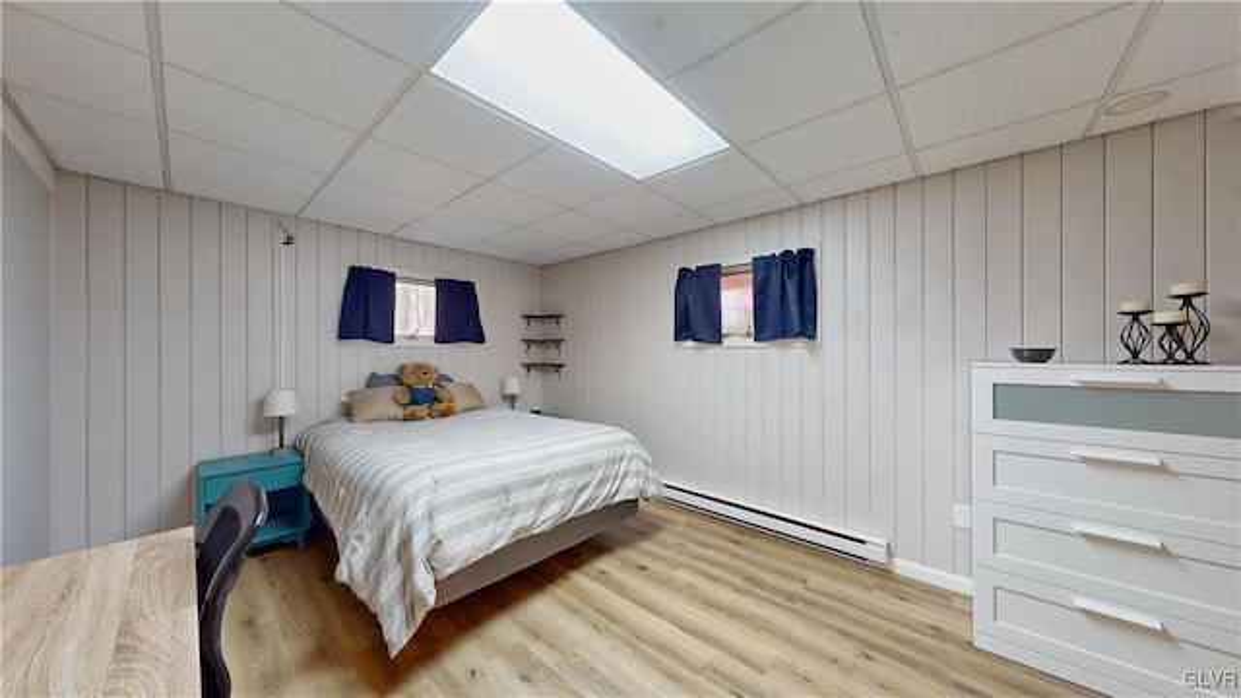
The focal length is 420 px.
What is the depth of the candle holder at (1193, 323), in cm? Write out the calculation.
Endpoints: (1186, 283), (1195, 364)
Real size ~ 34.0 cm
Apparent size = sqrt((1195 - 1186)**2 + (364 - 283)**2) = 81 px
Depth = focal length * real size / apparent size = 420 * 34.0 / 81 = 176.3 cm
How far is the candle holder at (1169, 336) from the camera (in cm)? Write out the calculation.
Endpoints: (1170, 309), (1169, 364)
Real size ~ 22.2 cm
Apparent size = sqrt((1170 - 1169)**2 + (364 - 309)**2) = 55 px
Depth = focal length * real size / apparent size = 420 * 22.2 / 55 = 169.5 cm
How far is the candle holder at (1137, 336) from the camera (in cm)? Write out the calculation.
Endpoints: (1134, 309), (1136, 364)
Real size ~ 24.2 cm
Apparent size = sqrt((1136 - 1134)**2 + (364 - 309)**2) = 55 px
Depth = focal length * real size / apparent size = 420 * 24.2 / 55 = 184.8 cm
